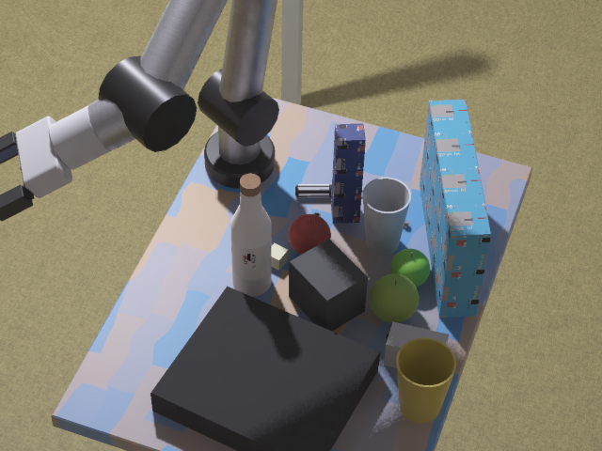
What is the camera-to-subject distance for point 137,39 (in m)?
3.890

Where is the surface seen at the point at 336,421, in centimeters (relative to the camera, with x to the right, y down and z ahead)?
(4.9, 27.3, 196.8)

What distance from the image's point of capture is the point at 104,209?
3486 millimetres

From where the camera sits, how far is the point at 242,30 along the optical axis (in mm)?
2109

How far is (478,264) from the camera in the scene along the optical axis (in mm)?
2052

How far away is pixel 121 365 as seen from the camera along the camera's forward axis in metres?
2.082

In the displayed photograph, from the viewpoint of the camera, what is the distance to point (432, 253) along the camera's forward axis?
219.7 centimetres

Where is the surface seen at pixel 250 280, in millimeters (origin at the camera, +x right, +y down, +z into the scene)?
(-76, 83, 2137)

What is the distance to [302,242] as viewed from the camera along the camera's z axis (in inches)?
85.83

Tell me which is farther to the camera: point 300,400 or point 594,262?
point 594,262

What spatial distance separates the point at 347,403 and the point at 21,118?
1949 mm

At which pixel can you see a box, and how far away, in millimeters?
[453, 209], 2032 millimeters

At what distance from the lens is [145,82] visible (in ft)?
5.973

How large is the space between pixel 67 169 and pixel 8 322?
1469mm

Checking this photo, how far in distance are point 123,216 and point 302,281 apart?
4.749 ft

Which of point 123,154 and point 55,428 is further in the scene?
point 123,154

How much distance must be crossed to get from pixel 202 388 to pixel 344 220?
1.350 feet
